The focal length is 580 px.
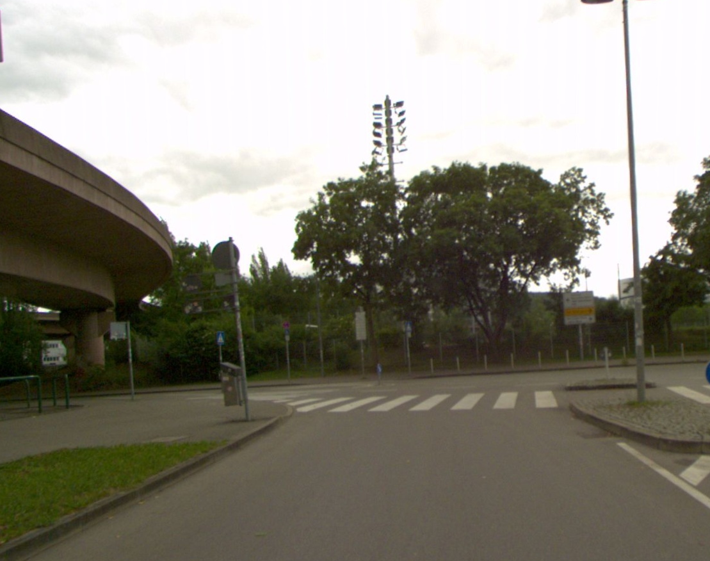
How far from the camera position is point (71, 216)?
26.7 metres

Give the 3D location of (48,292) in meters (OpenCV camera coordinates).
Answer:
(-15.68, 0.89, 35.09)

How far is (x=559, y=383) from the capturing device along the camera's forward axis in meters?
20.4

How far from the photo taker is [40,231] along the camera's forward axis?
28.8 meters

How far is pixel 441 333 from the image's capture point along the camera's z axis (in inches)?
1747

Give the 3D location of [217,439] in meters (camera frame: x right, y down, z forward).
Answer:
(-2.24, 2.76, 10.44)

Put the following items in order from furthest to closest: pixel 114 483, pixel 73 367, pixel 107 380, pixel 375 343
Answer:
pixel 73 367
pixel 107 380
pixel 375 343
pixel 114 483

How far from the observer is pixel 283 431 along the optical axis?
39.3ft

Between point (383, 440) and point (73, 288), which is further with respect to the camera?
point (73, 288)

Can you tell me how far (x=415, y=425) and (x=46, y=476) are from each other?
6.22m

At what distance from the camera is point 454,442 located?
9356 millimetres

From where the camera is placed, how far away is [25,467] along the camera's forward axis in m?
8.60

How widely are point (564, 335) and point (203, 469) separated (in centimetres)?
3454

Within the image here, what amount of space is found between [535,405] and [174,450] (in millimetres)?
8267

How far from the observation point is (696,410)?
9907 millimetres

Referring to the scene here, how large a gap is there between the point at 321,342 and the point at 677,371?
26.8 meters

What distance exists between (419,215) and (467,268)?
4614mm

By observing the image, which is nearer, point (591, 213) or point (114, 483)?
point (114, 483)

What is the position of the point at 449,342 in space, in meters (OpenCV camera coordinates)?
(7.32, 4.61, 42.75)

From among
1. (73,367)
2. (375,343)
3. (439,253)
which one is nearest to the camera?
(439,253)

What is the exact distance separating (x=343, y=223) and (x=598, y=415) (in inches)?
1080

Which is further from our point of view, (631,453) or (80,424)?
(80,424)

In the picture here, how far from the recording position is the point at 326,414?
14344 mm
